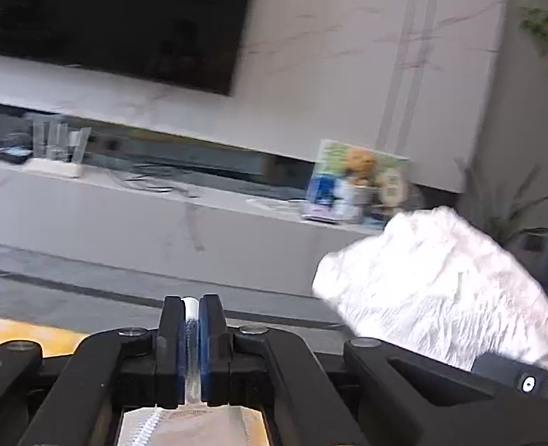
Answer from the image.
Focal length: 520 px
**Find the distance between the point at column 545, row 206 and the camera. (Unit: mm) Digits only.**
2374

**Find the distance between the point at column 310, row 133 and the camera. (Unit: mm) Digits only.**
1986

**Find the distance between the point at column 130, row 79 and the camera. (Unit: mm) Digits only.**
1772

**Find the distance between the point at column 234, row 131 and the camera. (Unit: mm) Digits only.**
1922

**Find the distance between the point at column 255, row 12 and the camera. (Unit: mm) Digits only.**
1785

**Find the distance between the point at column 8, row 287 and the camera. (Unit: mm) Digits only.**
1402

